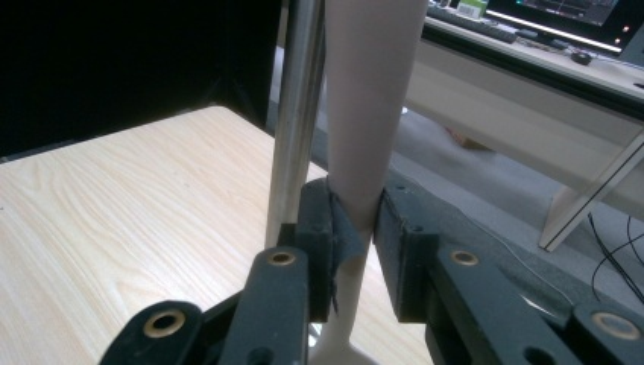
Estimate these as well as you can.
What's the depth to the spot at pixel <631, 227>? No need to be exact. It's roughly 197 centimeters from the lens.
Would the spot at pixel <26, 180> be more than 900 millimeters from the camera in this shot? No
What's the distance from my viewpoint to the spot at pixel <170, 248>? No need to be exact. Looks like 41 centimeters.
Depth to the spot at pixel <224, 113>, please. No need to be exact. Roughly 68 centimeters from the viewpoint.
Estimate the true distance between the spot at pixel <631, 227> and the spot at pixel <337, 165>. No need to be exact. Close to 266 centimeters.
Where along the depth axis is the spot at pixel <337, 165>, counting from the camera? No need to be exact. Estimated at 9 centimeters.
